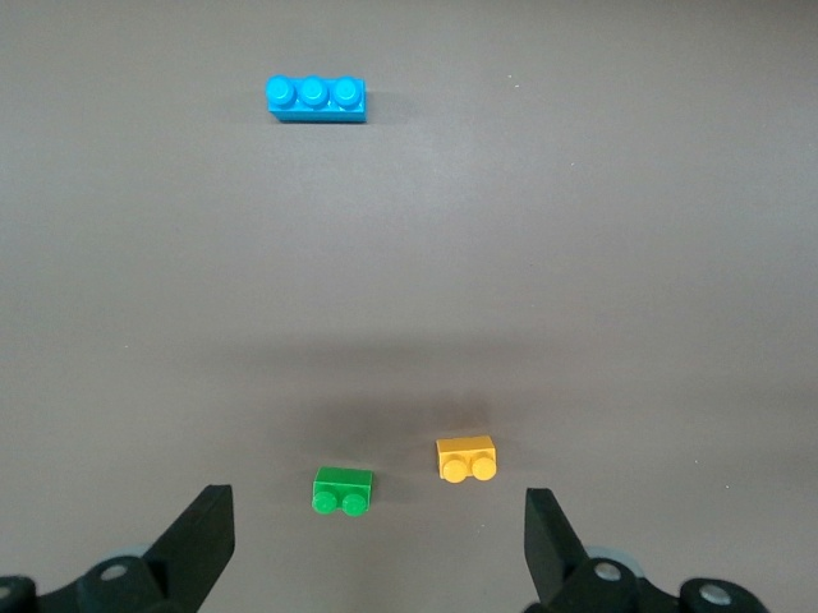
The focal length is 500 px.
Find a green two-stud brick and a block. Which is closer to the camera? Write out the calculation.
Green two-stud brick: pixel (345, 488), depth ≈ 54.1 cm
Block: pixel (311, 98), depth ≈ 47.3 cm
Compare the depths: 47.3 < 54.1
Closer: block
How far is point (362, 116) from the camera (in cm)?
51.0
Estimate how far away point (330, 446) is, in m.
0.576
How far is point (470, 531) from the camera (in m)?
0.598
